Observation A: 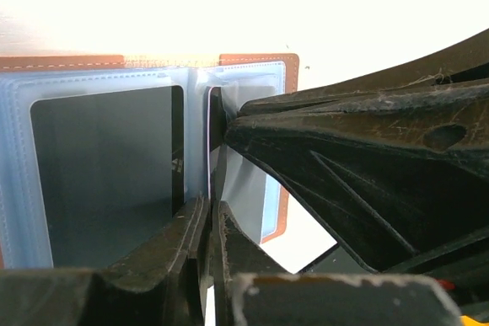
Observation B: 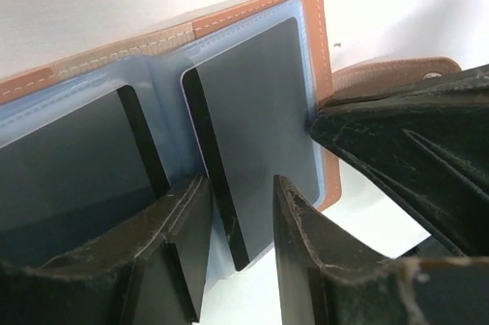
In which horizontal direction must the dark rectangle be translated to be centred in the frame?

right

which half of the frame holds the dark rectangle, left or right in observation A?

left

